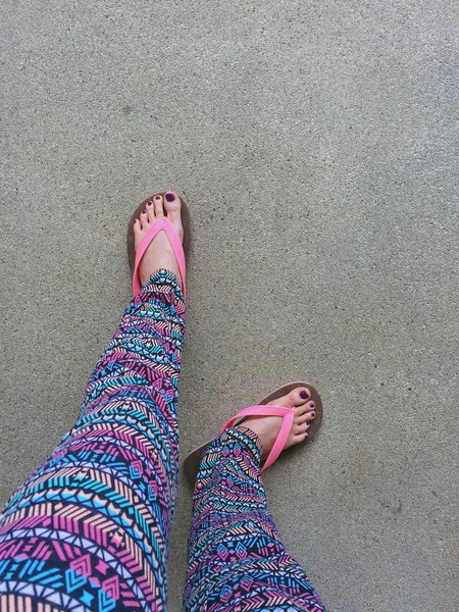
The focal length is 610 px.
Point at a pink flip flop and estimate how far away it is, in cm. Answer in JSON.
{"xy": [263, 412], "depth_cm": 98.5}
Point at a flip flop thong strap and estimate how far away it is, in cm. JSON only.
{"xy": [147, 243], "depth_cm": 99.2}
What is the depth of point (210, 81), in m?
1.008
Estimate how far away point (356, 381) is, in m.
0.998
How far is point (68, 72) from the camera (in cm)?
100.8
